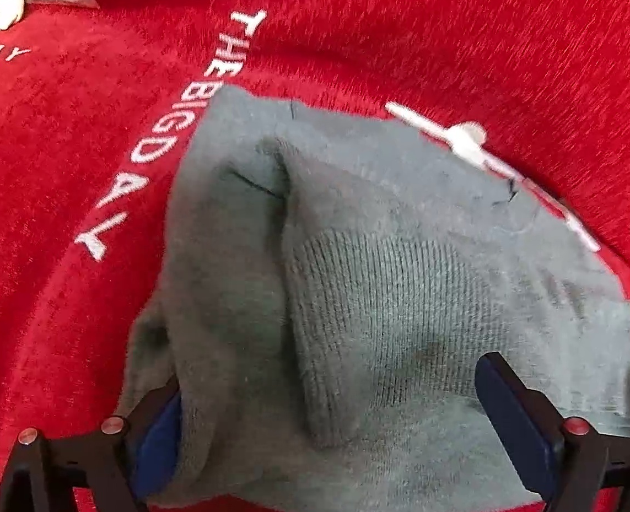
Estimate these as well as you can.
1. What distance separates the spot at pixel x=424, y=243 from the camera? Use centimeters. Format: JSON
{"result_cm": 12.5}
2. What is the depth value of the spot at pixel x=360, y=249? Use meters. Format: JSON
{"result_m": 0.118}
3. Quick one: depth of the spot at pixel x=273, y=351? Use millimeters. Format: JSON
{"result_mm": 115}
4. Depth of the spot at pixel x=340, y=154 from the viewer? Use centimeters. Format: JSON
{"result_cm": 21.8}
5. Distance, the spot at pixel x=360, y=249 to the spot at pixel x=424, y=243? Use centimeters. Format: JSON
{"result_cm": 2.7}
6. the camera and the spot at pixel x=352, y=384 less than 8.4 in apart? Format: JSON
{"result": true}
